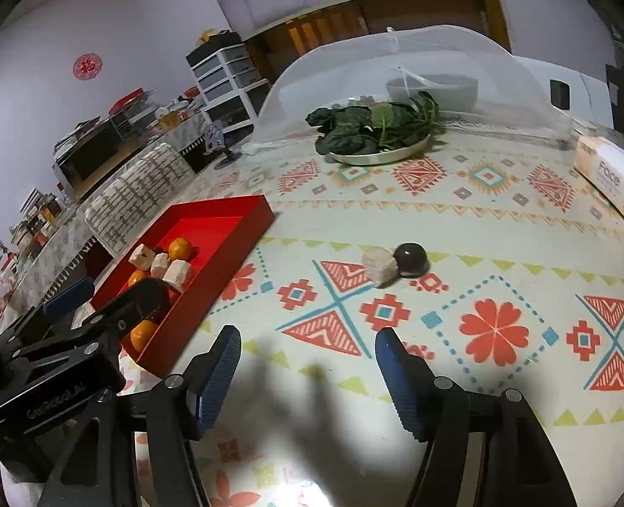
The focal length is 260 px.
Operator: Could you estimate how far the point at 391,271 is from the camera? Answer in a sentence.
Robot: It's about 7.3 inches away.
Operator: Could you estimate how far the point at 481,233 is from the camera? Answer in a sentence.
Robot: It's about 7.9 inches away.
Operator: Could you estimate how far the point at 435,331 is from the camera? Answer in a sentence.
Robot: It's about 6.2 inches away.
Operator: Could you estimate how far the point at 137,417 is from the camera? Answer in a sentence.
Robot: It's about 2.3 inches away.
